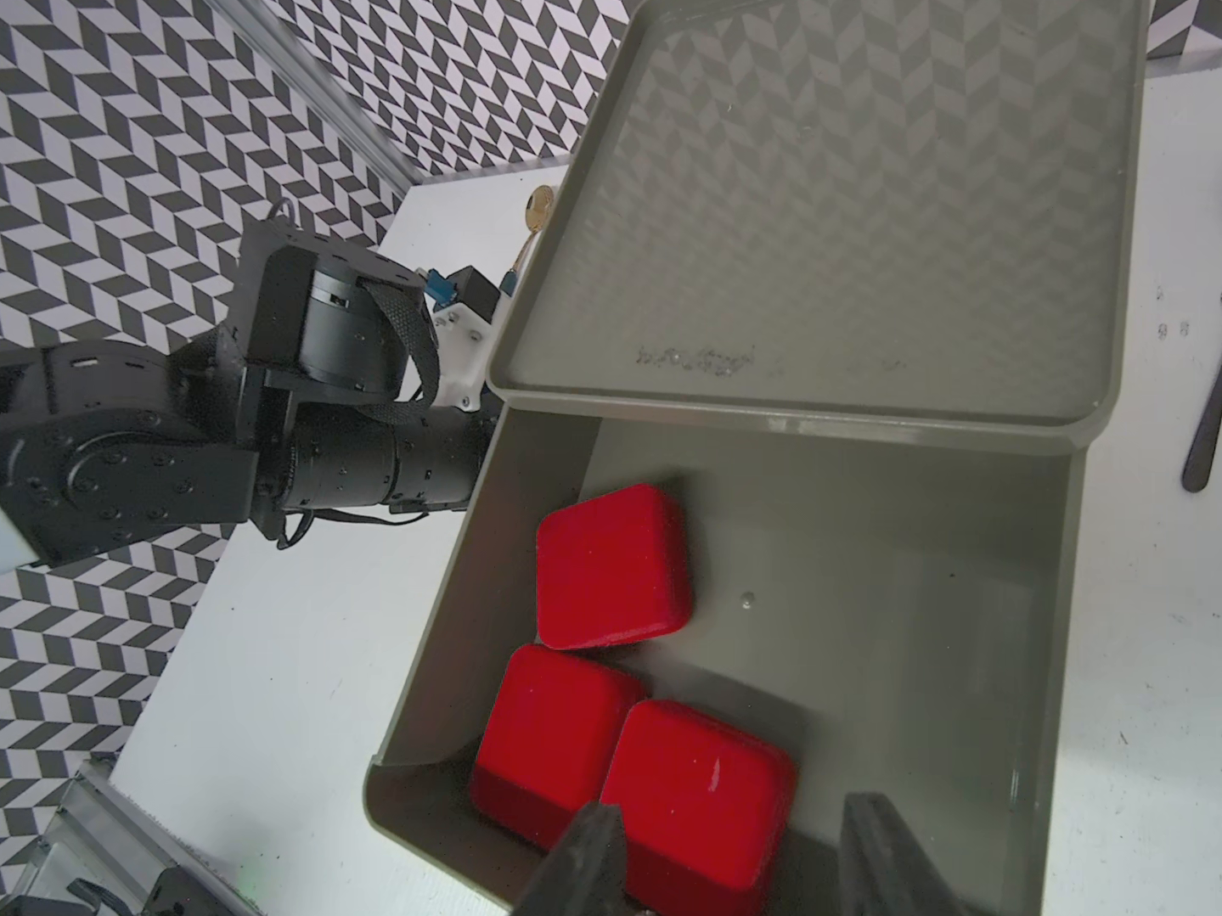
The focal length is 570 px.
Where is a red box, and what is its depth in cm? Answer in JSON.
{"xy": [616, 587], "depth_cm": 20.9}
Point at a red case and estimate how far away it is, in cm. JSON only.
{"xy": [565, 700], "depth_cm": 20.2}
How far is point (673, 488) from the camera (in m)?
0.233
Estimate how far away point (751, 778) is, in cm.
17.5
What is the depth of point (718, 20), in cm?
23.2
